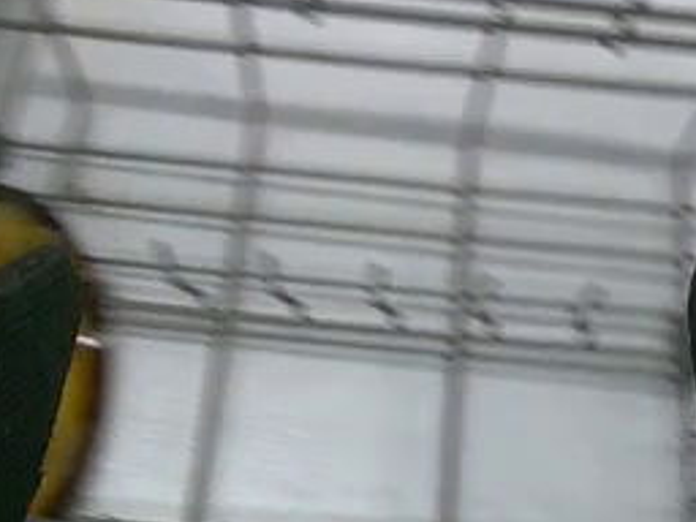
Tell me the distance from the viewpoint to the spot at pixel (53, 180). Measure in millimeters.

541 mm

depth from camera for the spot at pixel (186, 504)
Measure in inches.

19.4 in

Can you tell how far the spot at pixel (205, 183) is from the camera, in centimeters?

54.8 cm

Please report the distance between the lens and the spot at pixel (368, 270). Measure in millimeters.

537 mm

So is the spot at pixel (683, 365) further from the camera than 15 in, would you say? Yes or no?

Yes

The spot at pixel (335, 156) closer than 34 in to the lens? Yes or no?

Yes

